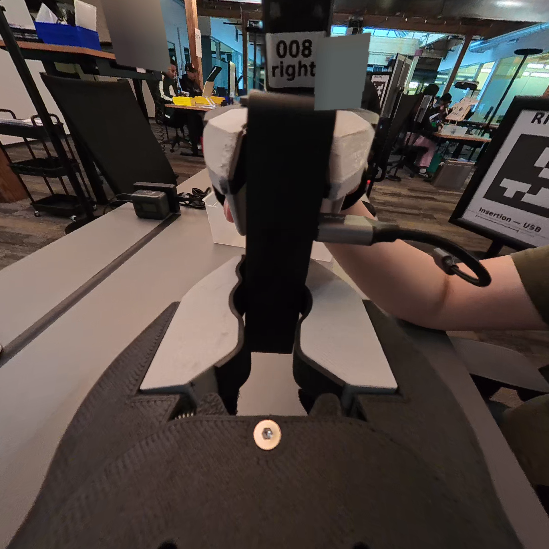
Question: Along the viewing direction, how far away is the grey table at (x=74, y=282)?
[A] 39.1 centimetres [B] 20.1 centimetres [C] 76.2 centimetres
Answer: A

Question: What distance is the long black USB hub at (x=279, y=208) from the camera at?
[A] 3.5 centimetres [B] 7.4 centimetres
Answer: B

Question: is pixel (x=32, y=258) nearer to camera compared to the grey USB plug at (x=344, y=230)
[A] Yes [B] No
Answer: B

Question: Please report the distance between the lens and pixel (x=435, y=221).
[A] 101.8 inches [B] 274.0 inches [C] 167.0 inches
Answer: A

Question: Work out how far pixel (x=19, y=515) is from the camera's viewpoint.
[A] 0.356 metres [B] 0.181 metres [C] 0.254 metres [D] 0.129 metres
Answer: B

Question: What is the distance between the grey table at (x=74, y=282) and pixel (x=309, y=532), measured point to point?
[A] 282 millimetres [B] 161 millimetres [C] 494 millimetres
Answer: C

